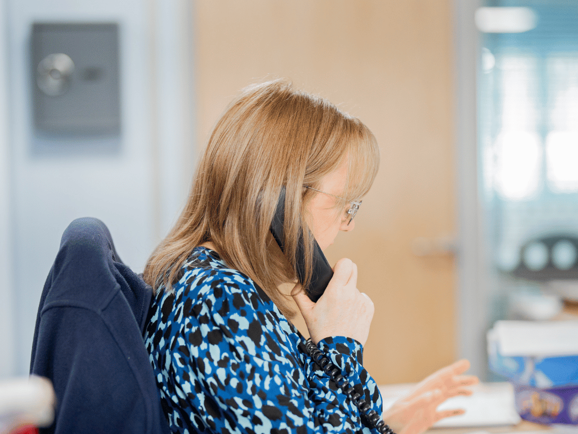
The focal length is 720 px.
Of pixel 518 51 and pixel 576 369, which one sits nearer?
pixel 576 369

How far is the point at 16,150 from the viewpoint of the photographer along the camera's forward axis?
2598 millimetres

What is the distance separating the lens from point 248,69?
264 cm

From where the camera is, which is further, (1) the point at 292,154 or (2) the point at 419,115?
(2) the point at 419,115

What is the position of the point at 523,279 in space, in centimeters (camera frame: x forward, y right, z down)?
(273, 91, 24)

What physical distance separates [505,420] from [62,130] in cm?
186

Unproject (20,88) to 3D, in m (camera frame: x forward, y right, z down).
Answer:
(2.60, -0.94, -0.45)

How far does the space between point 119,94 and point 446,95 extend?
47.1 inches

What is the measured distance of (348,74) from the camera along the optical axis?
8.74ft

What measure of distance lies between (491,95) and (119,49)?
1.38 m

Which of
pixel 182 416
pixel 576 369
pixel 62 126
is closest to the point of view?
pixel 182 416

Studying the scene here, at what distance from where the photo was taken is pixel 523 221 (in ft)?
8.95

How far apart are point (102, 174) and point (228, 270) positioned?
5.77 feet

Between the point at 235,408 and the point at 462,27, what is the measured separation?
7.13 ft

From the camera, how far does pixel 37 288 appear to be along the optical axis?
8.61 feet

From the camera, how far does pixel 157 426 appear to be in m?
0.89

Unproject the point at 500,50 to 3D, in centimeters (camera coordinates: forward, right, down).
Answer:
(272, 81, -64)

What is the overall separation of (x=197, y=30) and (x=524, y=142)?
1292mm

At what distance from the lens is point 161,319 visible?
1015 mm

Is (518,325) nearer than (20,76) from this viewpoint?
Yes

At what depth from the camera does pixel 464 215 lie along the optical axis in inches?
106

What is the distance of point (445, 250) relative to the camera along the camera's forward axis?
2.68m

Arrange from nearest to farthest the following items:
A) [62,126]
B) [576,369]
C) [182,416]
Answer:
[182,416], [576,369], [62,126]
